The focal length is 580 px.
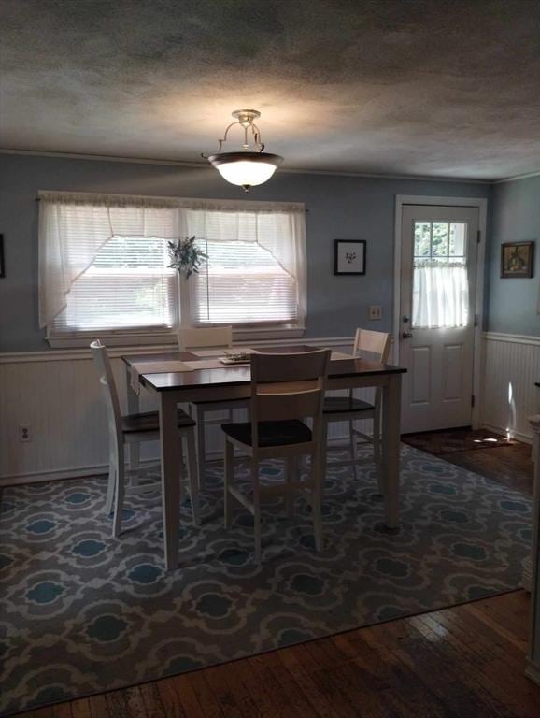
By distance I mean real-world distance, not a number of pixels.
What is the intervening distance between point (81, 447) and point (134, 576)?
1.61 metres

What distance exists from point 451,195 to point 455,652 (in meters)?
3.92

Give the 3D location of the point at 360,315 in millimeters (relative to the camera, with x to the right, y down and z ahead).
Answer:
(756, -364, 4824)

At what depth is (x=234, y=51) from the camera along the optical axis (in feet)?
7.04

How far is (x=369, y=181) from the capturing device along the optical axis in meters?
4.73

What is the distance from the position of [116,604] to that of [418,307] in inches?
140

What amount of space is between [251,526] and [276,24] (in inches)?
95.5

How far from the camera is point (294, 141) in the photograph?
3.58 meters

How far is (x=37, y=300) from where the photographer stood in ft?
12.7

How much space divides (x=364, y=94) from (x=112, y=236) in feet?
6.78

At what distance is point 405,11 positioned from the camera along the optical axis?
6.03 feet

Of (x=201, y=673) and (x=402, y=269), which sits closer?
(x=201, y=673)

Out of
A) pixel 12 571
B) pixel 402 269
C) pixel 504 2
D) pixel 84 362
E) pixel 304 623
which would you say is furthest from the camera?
pixel 402 269

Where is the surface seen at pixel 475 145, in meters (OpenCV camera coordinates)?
(1.32, -1.38, 3.71)

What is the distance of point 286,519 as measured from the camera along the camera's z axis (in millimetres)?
3285

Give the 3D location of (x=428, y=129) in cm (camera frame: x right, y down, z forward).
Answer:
(91, -131, 329)

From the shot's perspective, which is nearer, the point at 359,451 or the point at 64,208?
the point at 64,208

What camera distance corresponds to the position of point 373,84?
2.51 metres

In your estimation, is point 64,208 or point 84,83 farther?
point 64,208

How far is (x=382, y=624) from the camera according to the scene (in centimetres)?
229

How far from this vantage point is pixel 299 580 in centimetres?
263

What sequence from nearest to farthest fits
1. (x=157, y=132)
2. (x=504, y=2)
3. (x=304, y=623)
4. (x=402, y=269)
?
(x=504, y=2)
(x=304, y=623)
(x=157, y=132)
(x=402, y=269)

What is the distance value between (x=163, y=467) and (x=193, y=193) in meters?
2.29
